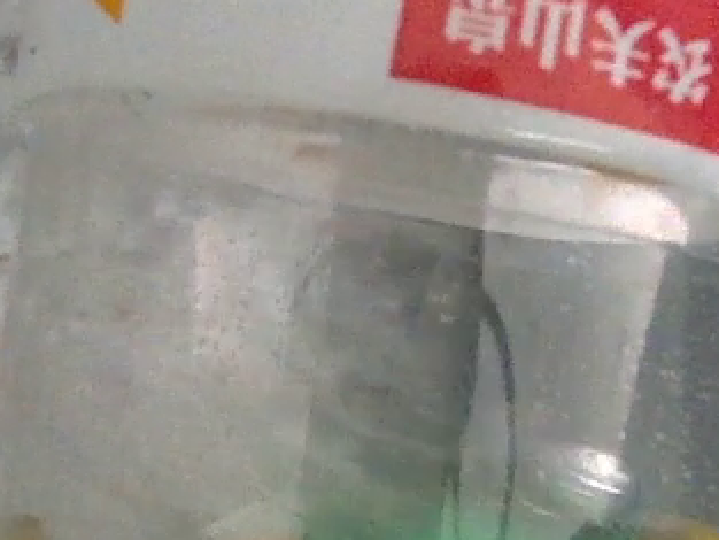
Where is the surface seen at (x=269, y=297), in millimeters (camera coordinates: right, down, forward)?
(-6, 2, 55)

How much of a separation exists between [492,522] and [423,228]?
1.9 centimetres

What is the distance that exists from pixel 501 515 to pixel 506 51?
0.029 meters

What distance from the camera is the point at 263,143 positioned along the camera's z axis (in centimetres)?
5.4

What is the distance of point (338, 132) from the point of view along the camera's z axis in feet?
0.177

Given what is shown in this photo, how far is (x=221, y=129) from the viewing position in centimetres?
5.5

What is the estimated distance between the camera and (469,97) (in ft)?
0.175

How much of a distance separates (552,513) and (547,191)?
21 mm

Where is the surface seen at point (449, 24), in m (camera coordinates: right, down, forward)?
(0.005, -0.014, 0.052)

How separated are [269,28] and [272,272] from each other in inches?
0.58

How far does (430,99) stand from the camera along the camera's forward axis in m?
0.053

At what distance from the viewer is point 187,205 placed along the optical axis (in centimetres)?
5.7

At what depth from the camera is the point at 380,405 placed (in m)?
0.056

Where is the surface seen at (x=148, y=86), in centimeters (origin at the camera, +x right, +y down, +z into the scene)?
(-1.3, -1.1, 5.5)

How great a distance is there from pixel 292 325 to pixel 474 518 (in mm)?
17

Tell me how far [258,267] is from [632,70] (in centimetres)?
2.6

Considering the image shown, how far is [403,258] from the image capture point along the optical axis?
0.185 feet

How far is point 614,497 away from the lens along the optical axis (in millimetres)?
61
